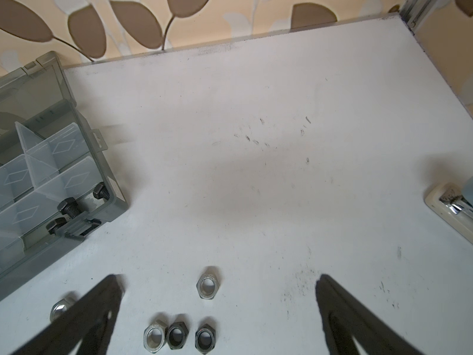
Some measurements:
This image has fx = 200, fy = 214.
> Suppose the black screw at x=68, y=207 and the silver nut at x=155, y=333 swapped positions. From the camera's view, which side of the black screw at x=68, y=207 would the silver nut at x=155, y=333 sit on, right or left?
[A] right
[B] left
B
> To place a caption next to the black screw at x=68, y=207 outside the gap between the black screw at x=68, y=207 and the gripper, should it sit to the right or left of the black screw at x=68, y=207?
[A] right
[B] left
B
